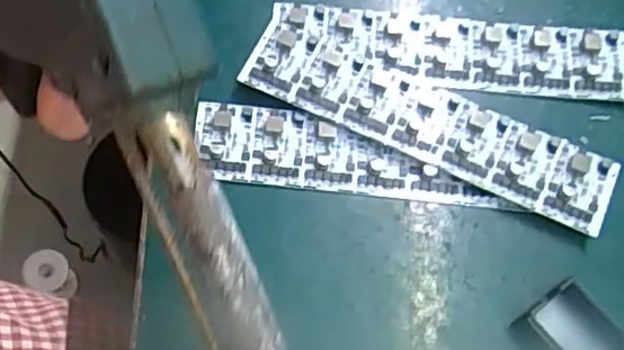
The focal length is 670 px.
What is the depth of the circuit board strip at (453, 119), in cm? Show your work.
Edges: (255, 44), (608, 204)
Physical span ≈ 18.1 cm
Span in the image = sqrt((608 - 255)^2 + (204 - 44)^2) = 388 px
Depth = focal length * physical span / span in the image = 670 * 18.1 / 388 = 31.3 cm
